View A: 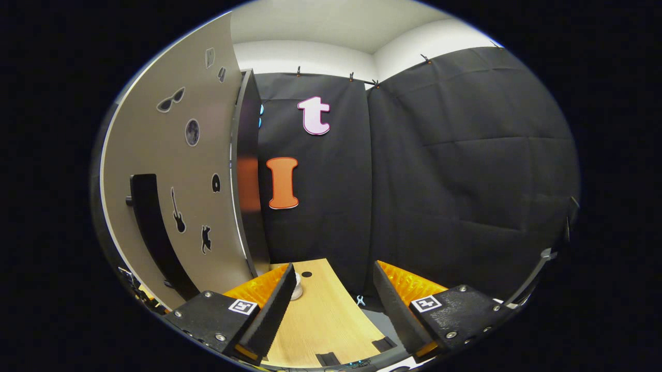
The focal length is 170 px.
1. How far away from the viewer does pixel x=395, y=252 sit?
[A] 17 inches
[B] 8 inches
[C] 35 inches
C
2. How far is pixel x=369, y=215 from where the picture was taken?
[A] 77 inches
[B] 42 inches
B
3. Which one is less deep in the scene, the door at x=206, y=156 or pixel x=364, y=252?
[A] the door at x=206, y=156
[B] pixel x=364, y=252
A
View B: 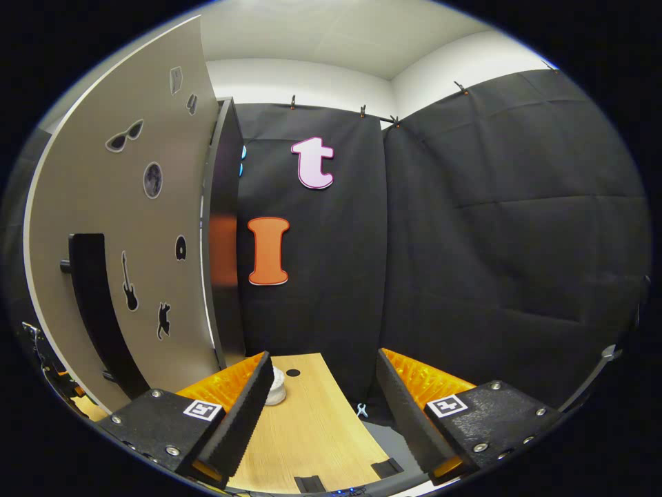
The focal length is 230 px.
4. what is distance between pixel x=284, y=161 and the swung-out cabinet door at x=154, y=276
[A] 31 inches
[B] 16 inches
A
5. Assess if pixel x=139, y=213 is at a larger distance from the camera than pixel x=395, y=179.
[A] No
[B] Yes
A
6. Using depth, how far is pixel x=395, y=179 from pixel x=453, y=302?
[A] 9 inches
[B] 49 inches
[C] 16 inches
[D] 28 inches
D
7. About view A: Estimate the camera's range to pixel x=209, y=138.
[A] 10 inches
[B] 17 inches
A
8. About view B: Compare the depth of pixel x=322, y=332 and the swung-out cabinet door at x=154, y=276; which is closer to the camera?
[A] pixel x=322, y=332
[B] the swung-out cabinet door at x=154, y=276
B
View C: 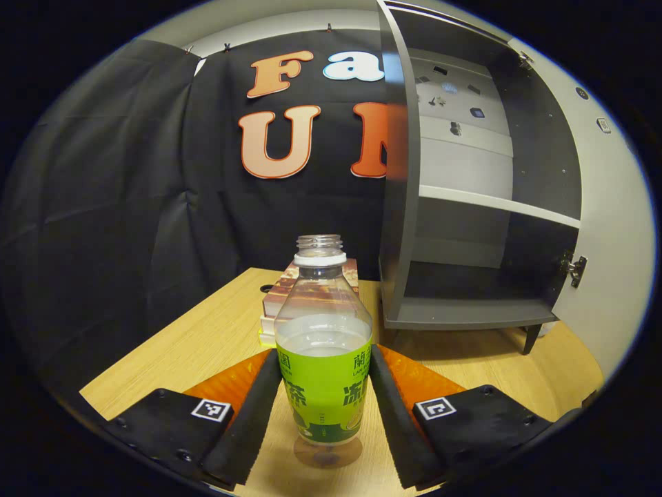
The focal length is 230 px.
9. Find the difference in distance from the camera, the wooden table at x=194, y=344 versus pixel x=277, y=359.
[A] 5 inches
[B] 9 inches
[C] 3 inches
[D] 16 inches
B
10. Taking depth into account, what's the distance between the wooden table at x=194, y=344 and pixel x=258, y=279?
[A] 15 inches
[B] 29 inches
A
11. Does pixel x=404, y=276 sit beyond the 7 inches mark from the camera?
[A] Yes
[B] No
A
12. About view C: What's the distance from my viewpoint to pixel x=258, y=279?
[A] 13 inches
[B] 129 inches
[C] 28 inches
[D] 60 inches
C
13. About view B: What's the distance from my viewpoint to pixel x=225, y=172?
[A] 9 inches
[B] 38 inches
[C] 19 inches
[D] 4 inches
C
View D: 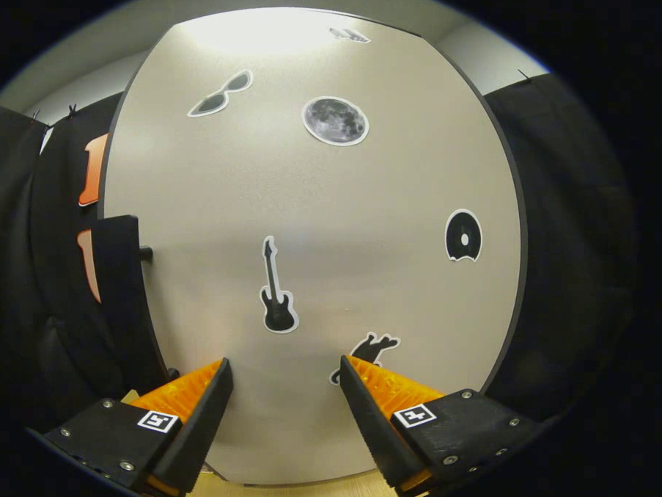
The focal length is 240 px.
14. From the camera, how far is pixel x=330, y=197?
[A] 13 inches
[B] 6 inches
B
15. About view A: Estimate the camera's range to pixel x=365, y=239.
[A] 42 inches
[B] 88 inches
A
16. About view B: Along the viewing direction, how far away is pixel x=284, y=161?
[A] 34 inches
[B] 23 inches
A
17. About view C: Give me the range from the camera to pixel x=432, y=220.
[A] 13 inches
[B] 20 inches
B
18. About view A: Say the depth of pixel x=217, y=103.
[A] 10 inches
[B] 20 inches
A
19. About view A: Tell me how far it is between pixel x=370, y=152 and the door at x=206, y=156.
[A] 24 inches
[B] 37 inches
B
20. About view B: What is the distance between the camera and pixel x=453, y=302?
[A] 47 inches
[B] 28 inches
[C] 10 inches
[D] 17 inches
B
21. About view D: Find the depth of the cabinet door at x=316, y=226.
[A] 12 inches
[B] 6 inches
B
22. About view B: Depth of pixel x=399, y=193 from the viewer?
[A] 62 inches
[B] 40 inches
B
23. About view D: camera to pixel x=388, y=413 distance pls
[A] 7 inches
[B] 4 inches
B
